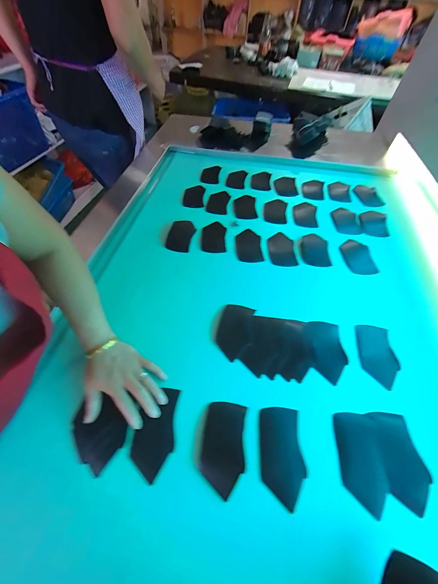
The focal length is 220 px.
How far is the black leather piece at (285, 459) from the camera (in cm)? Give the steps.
Opposite edges: (286, 408), (290, 512)
Actual size ≈ 16.8 cm
Size in pixels = √((290 − 286)² + (512 − 408)²) = 104 px
Depth = focal length × actual size ÷ size in pixels = 220 × 16.8 ÷ 104 = 35.5 cm
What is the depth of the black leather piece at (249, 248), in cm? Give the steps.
Opposite edges: (248, 229), (248, 262)
Actual size ≈ 9.5 cm
Size in pixels = 262 − 229 = 33 px
Depth = focal length × actual size ÷ size in pixels = 220 × 9.5 ÷ 33 = 63.3 cm
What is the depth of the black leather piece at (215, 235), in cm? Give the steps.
Opposite edges: (215, 222), (215, 253)
Actual size ≈ 9.1 cm
Size in pixels = 253 − 222 = 31 px
Depth = focal length × actual size ÷ size in pixels = 220 × 9.1 ÷ 31 = 64.6 cm
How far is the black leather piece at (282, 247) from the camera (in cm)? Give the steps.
Opposite edges: (281, 233), (281, 266)
Actual size ≈ 9.4 cm
Size in pixels = 266 − 233 = 33 px
Depth = focal length × actual size ÷ size in pixels = 220 × 9.4 ÷ 33 = 62.7 cm
